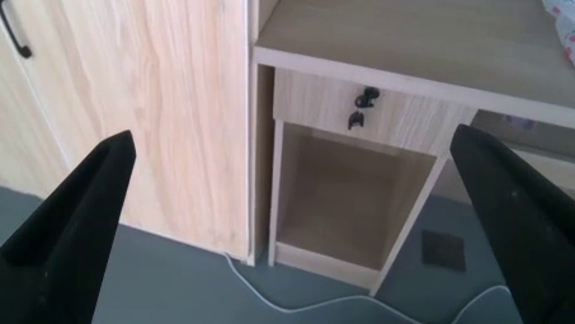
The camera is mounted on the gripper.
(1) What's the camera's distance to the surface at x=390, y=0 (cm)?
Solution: 69.2 cm.
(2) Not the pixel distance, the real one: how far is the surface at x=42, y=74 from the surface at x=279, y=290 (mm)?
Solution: 735 mm.
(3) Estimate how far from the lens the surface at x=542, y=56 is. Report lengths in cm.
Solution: 61.9 cm.
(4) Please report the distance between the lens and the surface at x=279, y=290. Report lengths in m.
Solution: 1.071 m.
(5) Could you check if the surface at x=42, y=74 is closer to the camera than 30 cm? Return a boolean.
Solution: False
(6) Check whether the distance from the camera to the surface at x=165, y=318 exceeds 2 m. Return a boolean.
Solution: False
